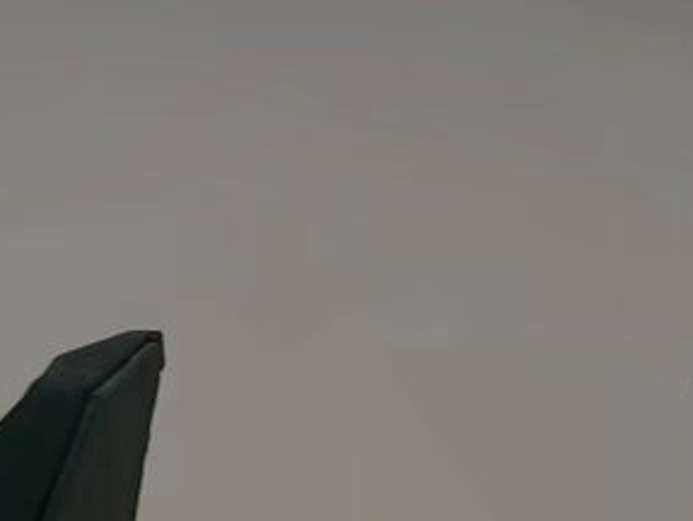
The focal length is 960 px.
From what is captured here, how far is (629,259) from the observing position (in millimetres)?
372

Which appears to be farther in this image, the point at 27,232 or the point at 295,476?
the point at 27,232

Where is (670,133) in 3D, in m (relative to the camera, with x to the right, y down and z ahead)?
(0.160, -0.062, 0.474)

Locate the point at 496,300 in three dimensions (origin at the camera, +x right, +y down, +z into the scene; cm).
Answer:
(5.5, 1.5, 34.9)

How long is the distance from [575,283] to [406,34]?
0.302 metres

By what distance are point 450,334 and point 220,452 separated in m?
0.094

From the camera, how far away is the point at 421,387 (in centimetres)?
30.6

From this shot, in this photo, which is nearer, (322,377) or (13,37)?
(322,377)

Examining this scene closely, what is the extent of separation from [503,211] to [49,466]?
0.339m

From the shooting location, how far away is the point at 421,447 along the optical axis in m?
0.280

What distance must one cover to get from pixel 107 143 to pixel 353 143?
123mm

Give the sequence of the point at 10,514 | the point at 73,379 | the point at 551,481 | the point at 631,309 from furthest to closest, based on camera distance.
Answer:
the point at 631,309, the point at 551,481, the point at 73,379, the point at 10,514

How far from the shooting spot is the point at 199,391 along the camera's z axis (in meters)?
0.308

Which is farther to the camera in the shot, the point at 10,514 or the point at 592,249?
the point at 592,249

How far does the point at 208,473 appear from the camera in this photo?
27.5cm

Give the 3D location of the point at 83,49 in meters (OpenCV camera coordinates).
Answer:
(-0.163, -0.130, 0.614)

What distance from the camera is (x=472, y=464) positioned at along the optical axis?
0.273 metres

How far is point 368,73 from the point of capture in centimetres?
55.9

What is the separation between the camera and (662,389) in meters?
0.301

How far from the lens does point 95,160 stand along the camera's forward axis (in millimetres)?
470

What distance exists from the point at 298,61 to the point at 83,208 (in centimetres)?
20.0

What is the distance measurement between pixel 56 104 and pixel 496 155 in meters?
0.243

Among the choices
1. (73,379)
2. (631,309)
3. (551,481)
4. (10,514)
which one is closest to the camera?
(10,514)
